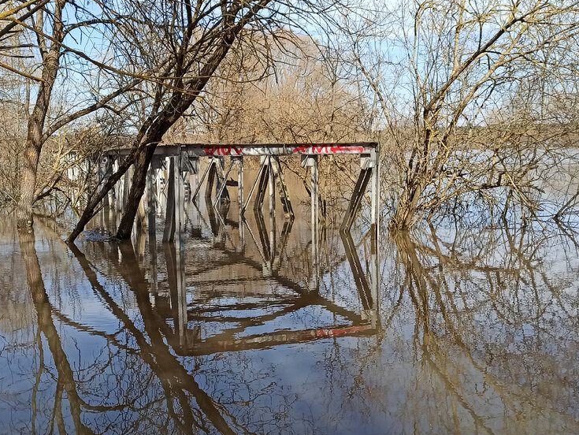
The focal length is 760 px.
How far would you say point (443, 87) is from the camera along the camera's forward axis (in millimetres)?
14203

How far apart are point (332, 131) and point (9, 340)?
12.7 meters

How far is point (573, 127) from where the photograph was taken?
14.8 meters

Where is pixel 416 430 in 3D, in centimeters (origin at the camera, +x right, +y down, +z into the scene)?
(75, 127, 460)

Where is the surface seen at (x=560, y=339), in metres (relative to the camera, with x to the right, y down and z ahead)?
(2.33, 1.05, 6.72)

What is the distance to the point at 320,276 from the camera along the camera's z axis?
1036 centimetres

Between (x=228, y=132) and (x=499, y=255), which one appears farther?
(x=228, y=132)

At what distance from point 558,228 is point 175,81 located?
9.89 meters

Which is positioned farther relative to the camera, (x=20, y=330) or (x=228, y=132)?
(x=228, y=132)

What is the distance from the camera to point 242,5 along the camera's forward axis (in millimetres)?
9327

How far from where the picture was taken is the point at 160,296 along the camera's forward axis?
905 cm

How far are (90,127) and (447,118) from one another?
28.6 feet

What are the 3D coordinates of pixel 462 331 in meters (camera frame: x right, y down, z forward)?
(1.58, 1.04, 7.08)

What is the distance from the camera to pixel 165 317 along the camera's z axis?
791 centimetres

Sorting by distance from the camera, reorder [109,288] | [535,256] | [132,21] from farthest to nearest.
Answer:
[535,256], [109,288], [132,21]

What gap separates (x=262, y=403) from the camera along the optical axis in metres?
5.08

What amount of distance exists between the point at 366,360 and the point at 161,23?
3800 mm

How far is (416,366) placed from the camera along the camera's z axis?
598 cm

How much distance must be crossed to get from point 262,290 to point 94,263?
3.75m

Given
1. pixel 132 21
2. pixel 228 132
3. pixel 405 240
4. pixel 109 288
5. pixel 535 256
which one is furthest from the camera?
pixel 228 132

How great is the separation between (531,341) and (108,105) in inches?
269

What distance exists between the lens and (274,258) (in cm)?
1245
